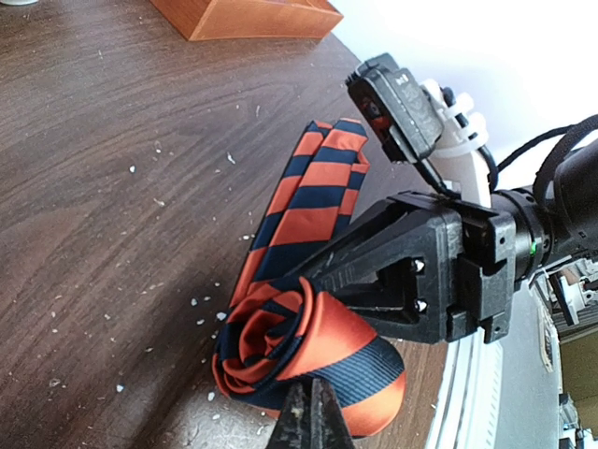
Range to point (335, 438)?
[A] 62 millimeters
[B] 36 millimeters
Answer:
[A]
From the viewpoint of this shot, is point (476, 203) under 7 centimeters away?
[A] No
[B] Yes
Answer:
[A]
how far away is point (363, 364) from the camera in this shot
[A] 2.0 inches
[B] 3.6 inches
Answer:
[B]
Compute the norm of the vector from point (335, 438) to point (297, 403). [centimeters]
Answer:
1.8 centimeters.
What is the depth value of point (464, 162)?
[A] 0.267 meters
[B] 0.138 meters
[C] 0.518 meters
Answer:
[B]
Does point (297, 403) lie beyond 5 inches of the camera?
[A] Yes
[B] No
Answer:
[B]
